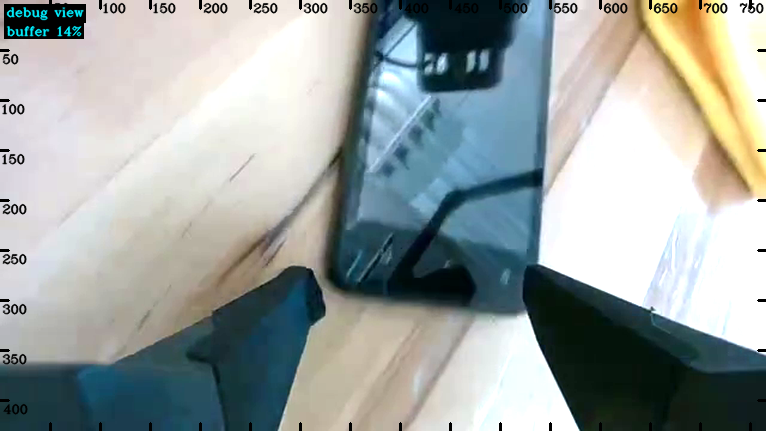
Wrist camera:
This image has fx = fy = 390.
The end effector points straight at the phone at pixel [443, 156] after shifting 7 millimetres right and 33 millimetres up.
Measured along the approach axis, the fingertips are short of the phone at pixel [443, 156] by 21 millimetres.
